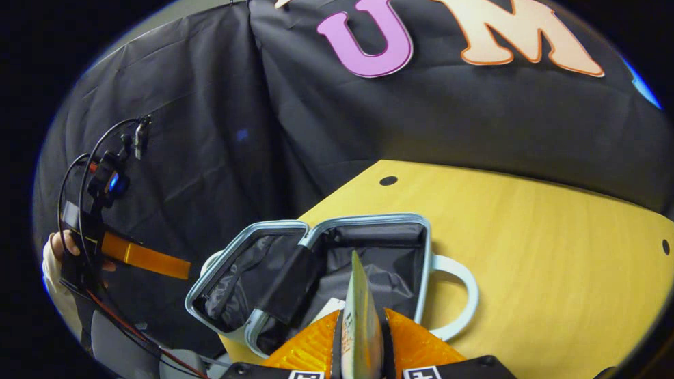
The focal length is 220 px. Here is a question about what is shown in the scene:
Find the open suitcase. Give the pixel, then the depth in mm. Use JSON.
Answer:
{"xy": [333, 266], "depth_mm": 389}

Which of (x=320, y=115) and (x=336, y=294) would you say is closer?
(x=336, y=294)

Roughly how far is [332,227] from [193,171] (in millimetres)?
642

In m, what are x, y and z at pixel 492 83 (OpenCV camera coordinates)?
(0.351, -0.306, 0.371)

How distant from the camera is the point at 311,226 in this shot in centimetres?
58.0

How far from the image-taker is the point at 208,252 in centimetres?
73.6

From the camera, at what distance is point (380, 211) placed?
1.751ft

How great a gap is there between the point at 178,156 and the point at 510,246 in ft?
3.34

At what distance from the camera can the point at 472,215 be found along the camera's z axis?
403 mm

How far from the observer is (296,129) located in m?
0.98

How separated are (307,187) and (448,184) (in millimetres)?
695

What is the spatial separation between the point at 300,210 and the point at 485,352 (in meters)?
1.00

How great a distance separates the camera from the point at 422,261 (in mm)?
285

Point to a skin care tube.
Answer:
[361,326]

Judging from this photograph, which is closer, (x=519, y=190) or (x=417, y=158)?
(x=519, y=190)

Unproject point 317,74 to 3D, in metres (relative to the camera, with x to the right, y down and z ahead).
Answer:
(-0.083, -0.488, 0.722)

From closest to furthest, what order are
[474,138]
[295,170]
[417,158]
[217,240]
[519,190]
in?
[519,190], [474,138], [417,158], [217,240], [295,170]

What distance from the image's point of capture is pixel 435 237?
0.39m

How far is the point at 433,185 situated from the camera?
1.825 feet
